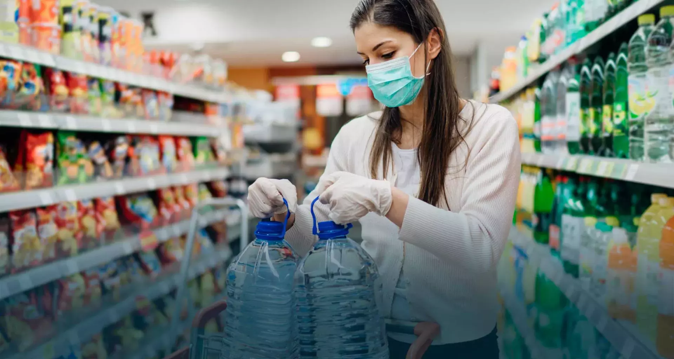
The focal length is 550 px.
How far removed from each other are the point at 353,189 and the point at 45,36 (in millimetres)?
2332

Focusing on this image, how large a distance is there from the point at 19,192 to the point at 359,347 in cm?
213

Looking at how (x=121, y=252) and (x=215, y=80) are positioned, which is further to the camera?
(x=215, y=80)

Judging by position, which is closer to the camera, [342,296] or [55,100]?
[342,296]

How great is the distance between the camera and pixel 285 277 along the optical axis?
3.10ft

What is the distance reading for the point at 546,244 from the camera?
7.79 feet

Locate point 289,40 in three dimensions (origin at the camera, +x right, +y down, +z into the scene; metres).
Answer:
(-0.57, -1.68, 6.59)

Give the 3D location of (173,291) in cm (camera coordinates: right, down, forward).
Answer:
(-76, 52, 254)

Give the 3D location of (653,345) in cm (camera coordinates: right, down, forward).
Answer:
(66, 35, 114)

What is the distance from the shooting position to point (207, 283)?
2.67 m

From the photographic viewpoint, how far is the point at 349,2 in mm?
5527

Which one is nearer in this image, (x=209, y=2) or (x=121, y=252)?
(x=121, y=252)

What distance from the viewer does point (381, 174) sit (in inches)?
49.1

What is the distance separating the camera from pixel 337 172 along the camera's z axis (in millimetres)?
966

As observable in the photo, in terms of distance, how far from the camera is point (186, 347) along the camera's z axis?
3.37 ft

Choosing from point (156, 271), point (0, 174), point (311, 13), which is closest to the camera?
point (0, 174)

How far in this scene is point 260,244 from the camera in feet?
3.04

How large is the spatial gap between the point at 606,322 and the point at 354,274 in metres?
0.76

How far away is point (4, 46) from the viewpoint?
228cm

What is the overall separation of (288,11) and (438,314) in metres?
5.68

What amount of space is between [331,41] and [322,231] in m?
6.11

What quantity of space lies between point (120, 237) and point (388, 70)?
7.81 feet

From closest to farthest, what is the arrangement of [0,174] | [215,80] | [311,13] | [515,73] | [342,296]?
[342,296]
[0,174]
[515,73]
[215,80]
[311,13]
